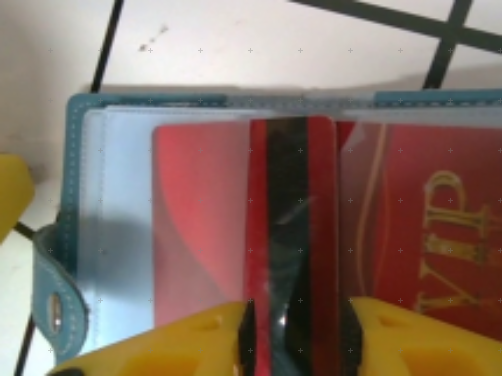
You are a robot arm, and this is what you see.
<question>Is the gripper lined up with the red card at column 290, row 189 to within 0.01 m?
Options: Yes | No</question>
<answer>No</answer>
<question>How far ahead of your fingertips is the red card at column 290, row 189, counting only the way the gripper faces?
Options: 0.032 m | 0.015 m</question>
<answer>0.015 m</answer>
